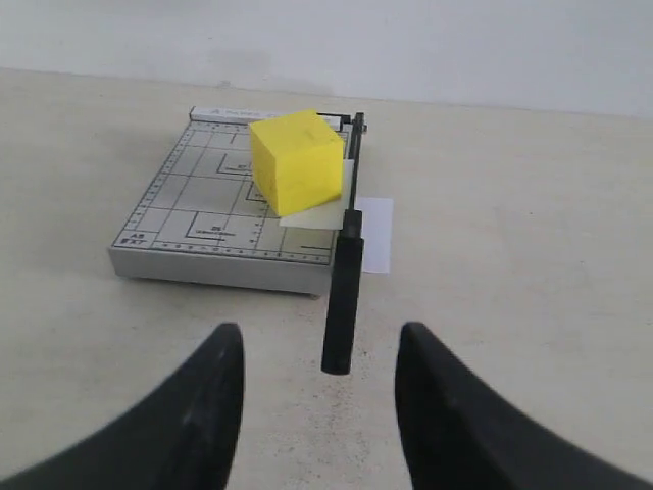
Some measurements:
Operator: The grey trimmer board at (205, 209) is how far from the camera? In m, please.
Robot: 0.432 metres.
Operator: Is the white paper at (378, 236) positioned less than 0.6 metres from the arm's fingertips?
Robot: Yes.
Operator: Tell me the along-axis distance from the gripper's tips to the cutter blade at (344, 291). In m, please.
Robot: 0.188 metres.
Operator: Along the direction of approach, how far does the yellow cube at (297, 159) lie ahead of the tips? In m, please.
Robot: 0.287 metres.
Operator: Where does the grey trimmer board at (205, 209) sit laterally compared with the fingertips? In m, please.
Robot: 0.099 metres left.
Operator: distance left right from fingers to the cutter blade at (344, 291)? In m, please.
Robot: 0.015 metres right.
